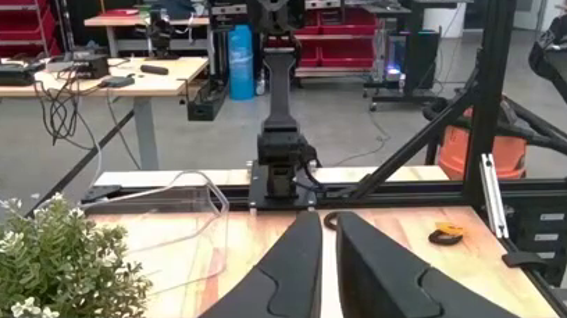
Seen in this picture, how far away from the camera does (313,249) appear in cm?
8.3

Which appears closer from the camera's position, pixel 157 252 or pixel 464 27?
pixel 157 252

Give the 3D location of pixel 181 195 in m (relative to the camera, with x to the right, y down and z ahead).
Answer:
(-0.199, 0.070, 0.880)

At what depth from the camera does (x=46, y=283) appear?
1.274 ft

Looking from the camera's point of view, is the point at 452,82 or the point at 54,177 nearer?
the point at 54,177

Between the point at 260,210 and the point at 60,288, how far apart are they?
471 mm

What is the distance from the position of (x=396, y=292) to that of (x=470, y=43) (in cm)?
466.2

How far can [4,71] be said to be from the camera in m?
2.033

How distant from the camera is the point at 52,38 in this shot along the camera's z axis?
4567mm

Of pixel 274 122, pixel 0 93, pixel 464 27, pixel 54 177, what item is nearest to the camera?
pixel 274 122

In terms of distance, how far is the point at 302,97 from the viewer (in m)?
4.414

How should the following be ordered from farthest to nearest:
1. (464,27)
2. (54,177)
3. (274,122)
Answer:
(464,27) → (54,177) → (274,122)

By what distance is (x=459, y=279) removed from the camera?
2.149ft

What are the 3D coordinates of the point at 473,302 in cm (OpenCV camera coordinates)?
(2.7, 2.0, 6.3)

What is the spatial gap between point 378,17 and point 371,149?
1559 millimetres

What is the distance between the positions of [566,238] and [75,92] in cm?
187.1

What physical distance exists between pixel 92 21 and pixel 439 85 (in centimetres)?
331.8

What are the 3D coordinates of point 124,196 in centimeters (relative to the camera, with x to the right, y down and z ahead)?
(-30.7, 7.3, 87.3)

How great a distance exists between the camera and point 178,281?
665 mm

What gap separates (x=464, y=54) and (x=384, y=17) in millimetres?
901

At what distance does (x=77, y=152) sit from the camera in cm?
327.4

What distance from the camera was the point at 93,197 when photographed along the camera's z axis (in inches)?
34.67

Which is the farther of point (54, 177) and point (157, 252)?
point (54, 177)
